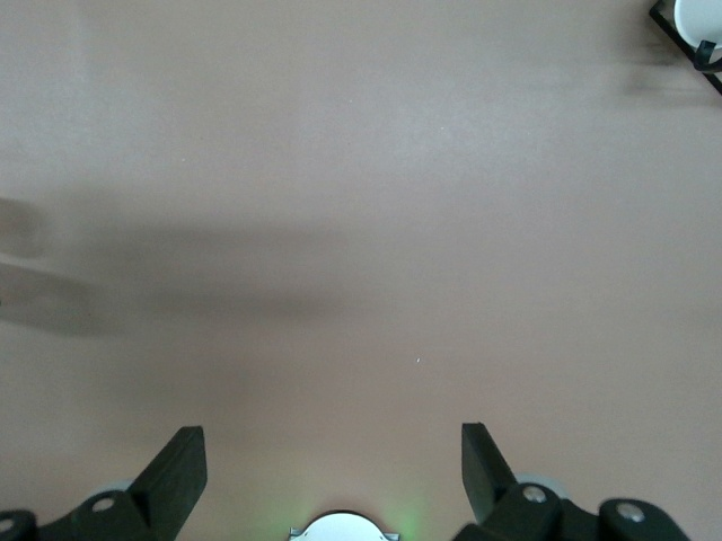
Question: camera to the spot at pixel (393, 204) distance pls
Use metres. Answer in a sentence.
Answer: It's about 0.601 m away.

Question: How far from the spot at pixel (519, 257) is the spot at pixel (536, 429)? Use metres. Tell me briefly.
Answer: Around 0.278 m.

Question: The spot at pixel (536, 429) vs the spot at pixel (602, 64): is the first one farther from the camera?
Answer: Yes.

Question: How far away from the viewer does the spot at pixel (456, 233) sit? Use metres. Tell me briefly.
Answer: Looks like 0.609 m.

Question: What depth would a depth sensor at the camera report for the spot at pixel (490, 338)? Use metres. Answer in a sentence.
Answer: The camera is 0.643 m from the spot at pixel (490, 338).

